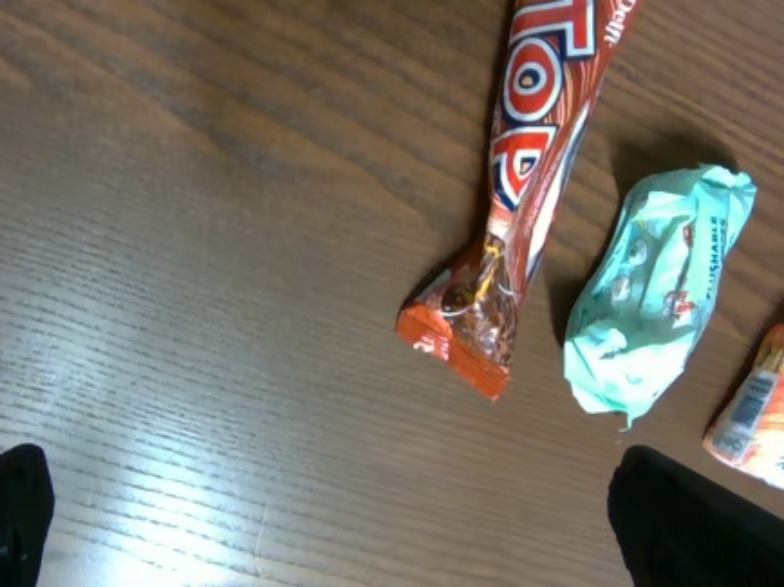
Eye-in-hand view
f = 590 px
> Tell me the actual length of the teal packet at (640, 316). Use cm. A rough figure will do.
11 centimeters
